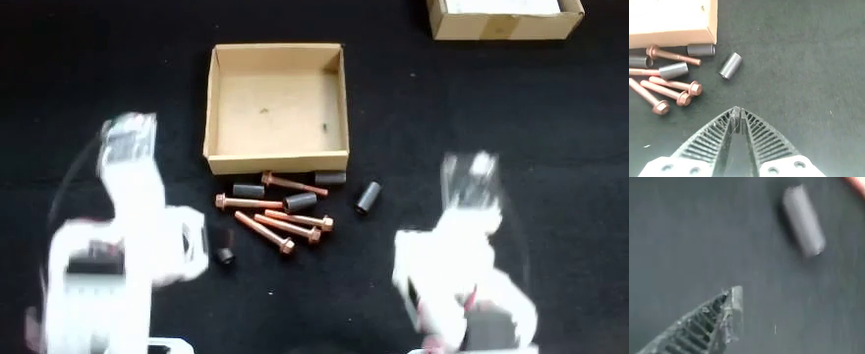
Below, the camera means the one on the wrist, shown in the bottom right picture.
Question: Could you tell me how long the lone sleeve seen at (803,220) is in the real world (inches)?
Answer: 1.6in.

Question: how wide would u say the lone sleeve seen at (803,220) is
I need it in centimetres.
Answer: 1.5cm.

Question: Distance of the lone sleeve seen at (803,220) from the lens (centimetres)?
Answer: 19.0cm.

